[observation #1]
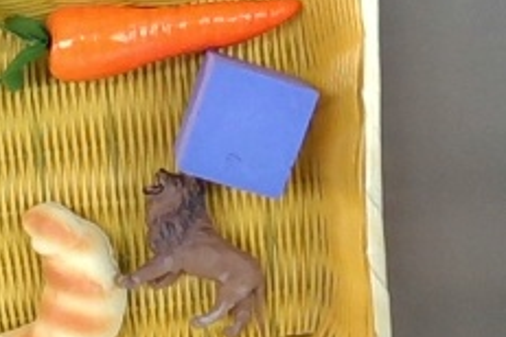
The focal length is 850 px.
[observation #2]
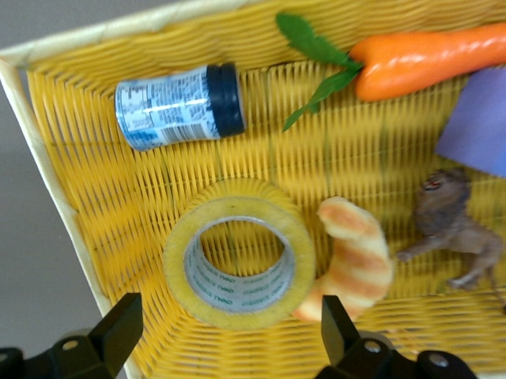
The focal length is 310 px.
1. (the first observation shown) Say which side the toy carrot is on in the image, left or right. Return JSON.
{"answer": "left"}
